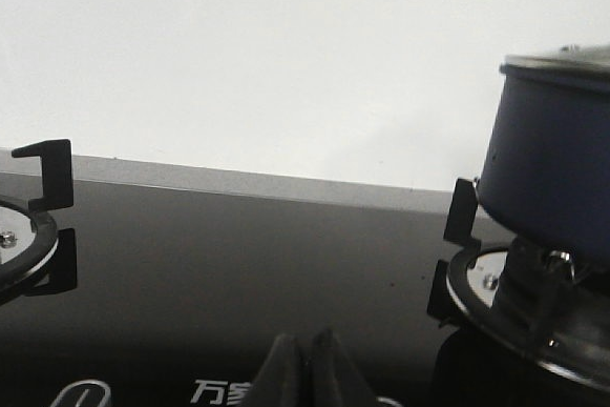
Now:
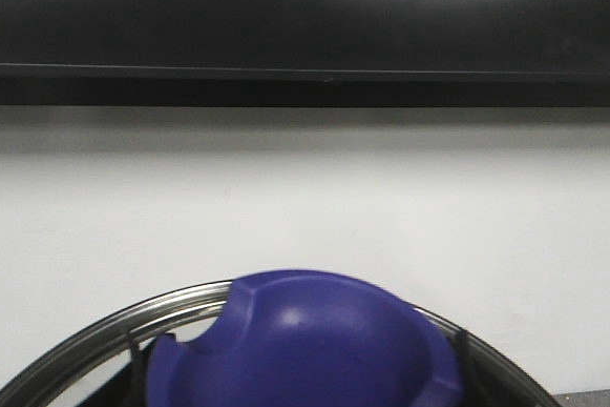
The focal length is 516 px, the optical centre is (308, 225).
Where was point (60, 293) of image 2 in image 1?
[206, 20]
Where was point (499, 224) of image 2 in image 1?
[564, 14]
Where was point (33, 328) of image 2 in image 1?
[181, 49]
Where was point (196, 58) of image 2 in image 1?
out of view
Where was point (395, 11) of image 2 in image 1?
out of view
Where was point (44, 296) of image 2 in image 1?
[195, 20]
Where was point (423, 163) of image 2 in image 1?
out of view
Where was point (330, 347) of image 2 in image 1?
out of view
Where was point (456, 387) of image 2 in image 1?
on the gripper
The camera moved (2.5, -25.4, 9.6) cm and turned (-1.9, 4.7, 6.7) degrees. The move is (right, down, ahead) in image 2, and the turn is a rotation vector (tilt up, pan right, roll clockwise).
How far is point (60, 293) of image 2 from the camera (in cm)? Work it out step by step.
In image 1: (206, 20)
Lens distortion: small
Without the rotation = (206, 20) rotated by (1.9, -4.7, -6.7) degrees = (134, 12)
Shift in y = 12 − 293 = -281 px
Pixels from centre = 12 − 225 = -213 px
Depth = (focal length × move down − pixels from centre × move ahead) ÷ shift = (516 × (-25.4) − (-213) × 9.6) ÷ (-281) = (-13106.4 − (-2044.8)) ÷ (-281) = -11061.6 ÷ (-281) = 39.4 cm
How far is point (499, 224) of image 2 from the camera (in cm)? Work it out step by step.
In image 1: (564, 14)
Lens distortion: small
Without the rotation = (564, 14) rotated by (1.9, -4.7, -6.7) degrees = (490, -24)
Shift in y = -24 − 224 = -248 px
Pixels from centre = -24 − 225 = -249 px
Depth = (focal length × move down − pixels from centre × move ahead) ÷ shift = (516 × (-25.4) − (-249) × 9.6) ÷ (-248) = (-13106.4 − (-2390.4)) ÷ (-248) = -10716 ÷ (-248) = 43.2 cm
